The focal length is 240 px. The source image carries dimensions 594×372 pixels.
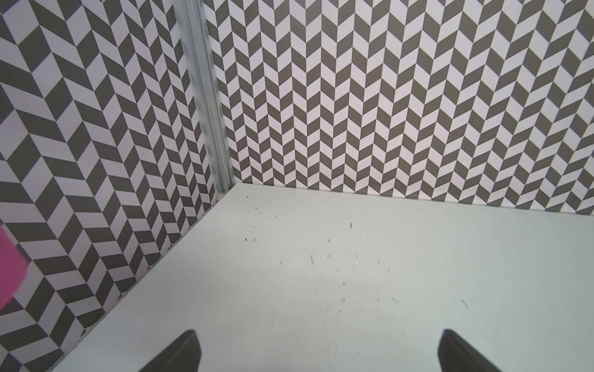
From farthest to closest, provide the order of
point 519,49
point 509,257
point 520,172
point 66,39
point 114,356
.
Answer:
point 520,172
point 519,49
point 509,257
point 66,39
point 114,356

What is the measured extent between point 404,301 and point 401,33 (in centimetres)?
35.1

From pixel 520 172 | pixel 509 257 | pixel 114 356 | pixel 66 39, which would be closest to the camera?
pixel 114 356

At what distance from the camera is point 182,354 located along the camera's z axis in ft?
0.261

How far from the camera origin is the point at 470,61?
0.365 meters

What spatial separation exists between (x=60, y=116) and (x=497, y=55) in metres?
0.555

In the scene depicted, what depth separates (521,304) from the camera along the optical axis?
249 millimetres

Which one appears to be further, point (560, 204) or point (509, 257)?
point (560, 204)

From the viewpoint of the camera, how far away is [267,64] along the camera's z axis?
0.422 metres

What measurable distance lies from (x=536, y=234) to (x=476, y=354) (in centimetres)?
40.5

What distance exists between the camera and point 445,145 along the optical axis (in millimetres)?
424

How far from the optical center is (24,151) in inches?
8.87

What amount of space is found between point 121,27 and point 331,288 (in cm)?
38.8

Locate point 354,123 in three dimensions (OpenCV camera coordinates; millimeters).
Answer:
(105, -104, 439)

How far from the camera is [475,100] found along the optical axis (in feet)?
1.268

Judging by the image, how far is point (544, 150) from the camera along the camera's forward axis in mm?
396

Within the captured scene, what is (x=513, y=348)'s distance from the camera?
211 millimetres

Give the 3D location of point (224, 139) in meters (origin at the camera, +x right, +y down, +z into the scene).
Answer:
(-0.146, -0.087, 0.491)

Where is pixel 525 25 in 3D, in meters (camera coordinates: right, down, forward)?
(0.312, -0.206, 0.334)

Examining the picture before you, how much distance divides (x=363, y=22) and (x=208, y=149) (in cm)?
34.1

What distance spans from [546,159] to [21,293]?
28.24 inches

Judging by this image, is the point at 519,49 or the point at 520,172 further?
the point at 520,172
